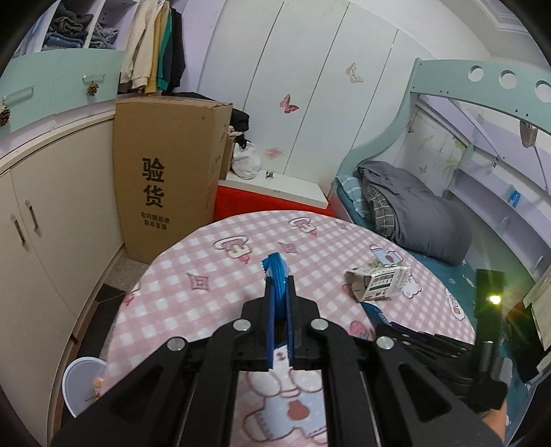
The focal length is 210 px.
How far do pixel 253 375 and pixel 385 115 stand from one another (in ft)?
5.383

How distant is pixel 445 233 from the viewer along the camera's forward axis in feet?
3.130

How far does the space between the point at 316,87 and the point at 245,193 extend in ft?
2.761

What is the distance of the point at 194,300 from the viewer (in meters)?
0.198

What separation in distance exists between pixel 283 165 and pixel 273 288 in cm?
143.0

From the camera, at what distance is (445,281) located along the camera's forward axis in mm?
894

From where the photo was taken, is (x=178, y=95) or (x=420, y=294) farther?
(x=178, y=95)

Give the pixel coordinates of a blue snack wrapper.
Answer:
[276,272]

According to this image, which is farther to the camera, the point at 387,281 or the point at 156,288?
the point at 387,281

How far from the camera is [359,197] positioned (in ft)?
4.189

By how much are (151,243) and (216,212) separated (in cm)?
45.4

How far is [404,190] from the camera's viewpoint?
1.100 m

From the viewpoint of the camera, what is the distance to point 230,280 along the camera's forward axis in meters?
0.235

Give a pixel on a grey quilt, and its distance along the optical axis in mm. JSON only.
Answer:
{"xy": [413, 210], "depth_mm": 951}

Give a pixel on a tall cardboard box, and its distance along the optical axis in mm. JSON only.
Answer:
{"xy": [165, 172], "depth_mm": 719}

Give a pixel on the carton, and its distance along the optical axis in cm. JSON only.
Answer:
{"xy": [379, 284], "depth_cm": 25.0}

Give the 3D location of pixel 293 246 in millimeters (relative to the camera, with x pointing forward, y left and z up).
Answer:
(319, -25, -26)

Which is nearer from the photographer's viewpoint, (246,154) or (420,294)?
(420,294)

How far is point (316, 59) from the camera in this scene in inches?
39.95

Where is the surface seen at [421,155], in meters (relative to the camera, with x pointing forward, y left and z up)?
(1.376, -1.196, 0.613)

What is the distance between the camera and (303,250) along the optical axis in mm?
319
